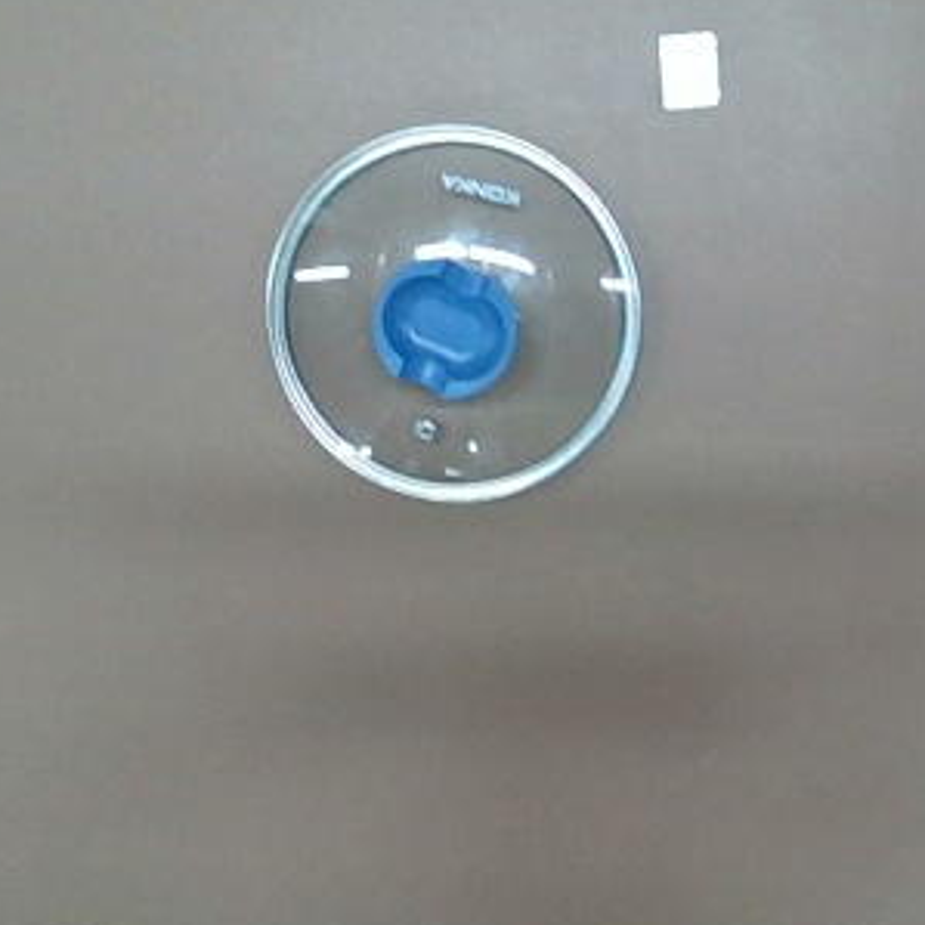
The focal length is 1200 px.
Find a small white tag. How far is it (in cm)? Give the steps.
Pixel: (691, 69)
Edges: (688, 32), (688, 109)
Size in pixels = 109 - 32 = 77 px
Actual size: about 3.3 cm
Distance = focal length * actual size / size in pixels = 1200 * 3.3 / 77 = 51.4 cm
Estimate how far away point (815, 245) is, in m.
0.55
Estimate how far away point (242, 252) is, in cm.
55.0
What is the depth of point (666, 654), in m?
0.59
